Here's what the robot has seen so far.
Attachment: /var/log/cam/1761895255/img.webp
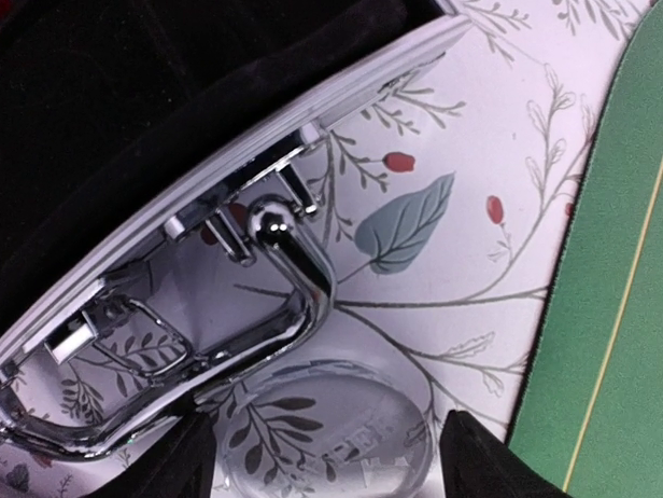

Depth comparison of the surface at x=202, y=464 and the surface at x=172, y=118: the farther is the surface at x=202, y=464.
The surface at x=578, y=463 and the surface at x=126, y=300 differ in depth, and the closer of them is the surface at x=126, y=300.
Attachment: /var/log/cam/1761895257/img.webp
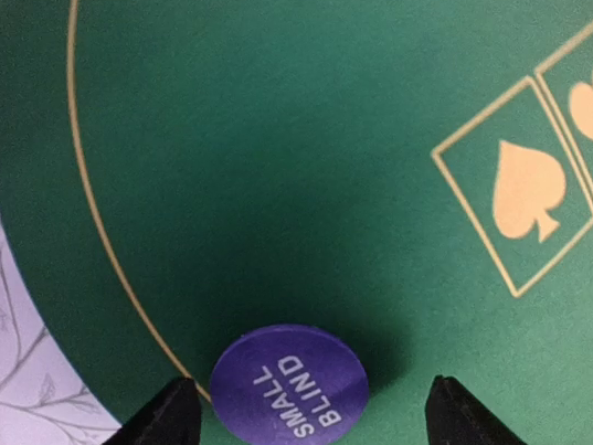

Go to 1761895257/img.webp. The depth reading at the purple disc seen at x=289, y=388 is 4.0 inches.
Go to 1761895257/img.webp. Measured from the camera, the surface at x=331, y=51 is 3.5 inches away.
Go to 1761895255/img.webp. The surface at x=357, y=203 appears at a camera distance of 3.6 inches.
